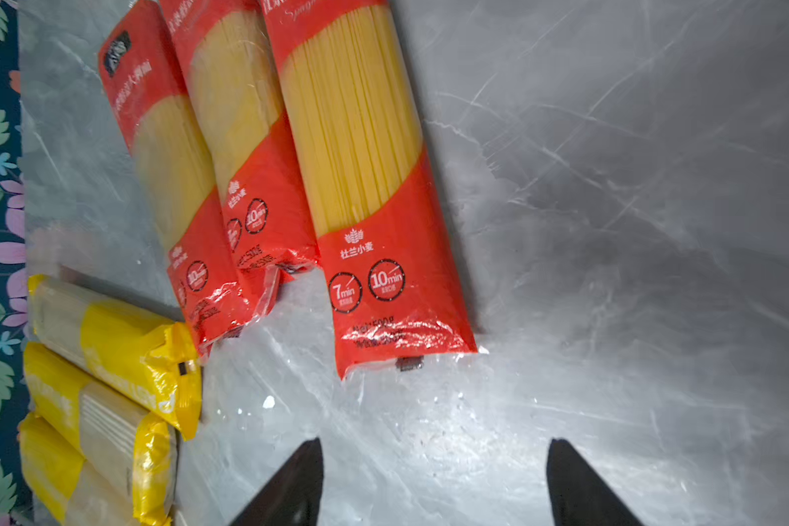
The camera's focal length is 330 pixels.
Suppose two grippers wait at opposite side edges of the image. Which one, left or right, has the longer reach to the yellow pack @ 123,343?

right

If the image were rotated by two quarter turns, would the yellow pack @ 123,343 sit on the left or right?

right

